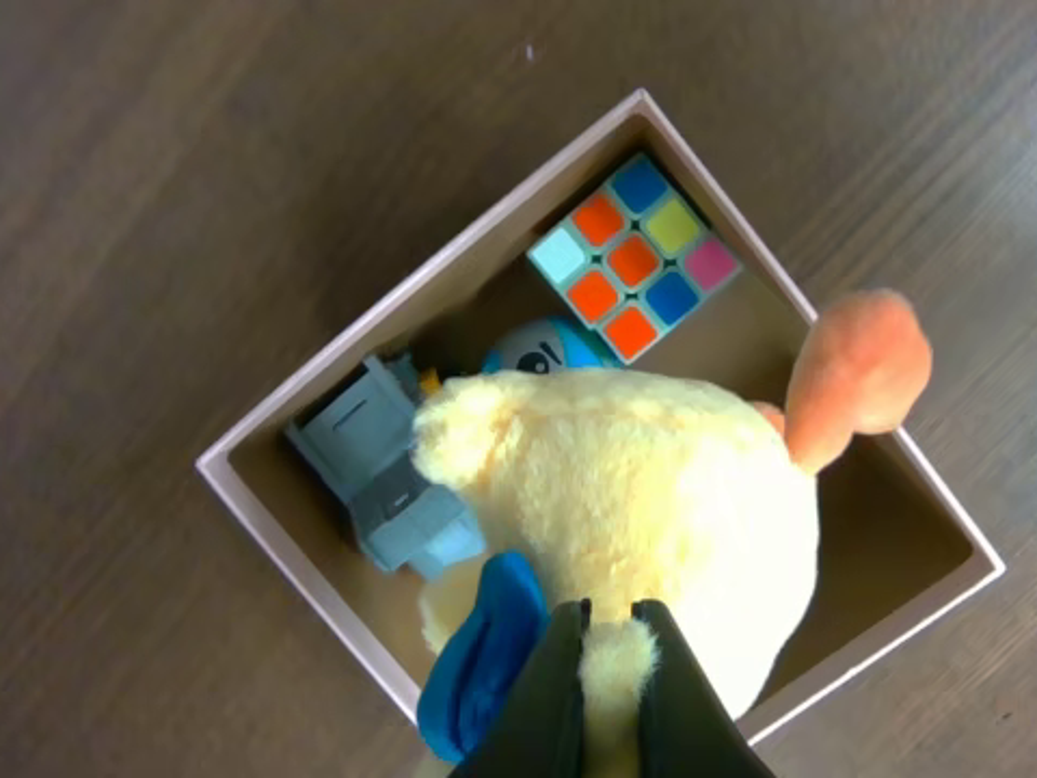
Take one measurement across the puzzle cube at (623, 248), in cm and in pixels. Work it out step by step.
Actual size ≈ 5.6 cm
Endpoints: (583, 202), (683, 318)
Apparent size = √((683 − 583)² + (318 − 202)²) = 153 px
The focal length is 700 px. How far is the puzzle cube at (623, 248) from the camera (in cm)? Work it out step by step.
Depth = focal length × actual size / apparent size = 700 × 5.6 / 153 = 25.6 cm
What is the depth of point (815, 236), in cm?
30.5
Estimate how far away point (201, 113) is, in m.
0.32
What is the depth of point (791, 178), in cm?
30.3
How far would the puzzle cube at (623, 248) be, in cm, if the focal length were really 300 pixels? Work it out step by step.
Depth = focal length × actual size / apparent size = 300 × 5.6 / 153 = 11.0 cm
